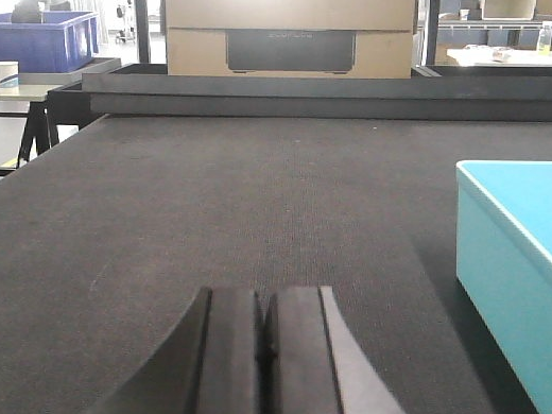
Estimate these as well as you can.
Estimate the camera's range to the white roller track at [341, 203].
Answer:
not in view
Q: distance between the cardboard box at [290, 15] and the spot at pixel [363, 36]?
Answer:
5.5 inches
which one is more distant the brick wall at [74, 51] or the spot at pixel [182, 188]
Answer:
not visible
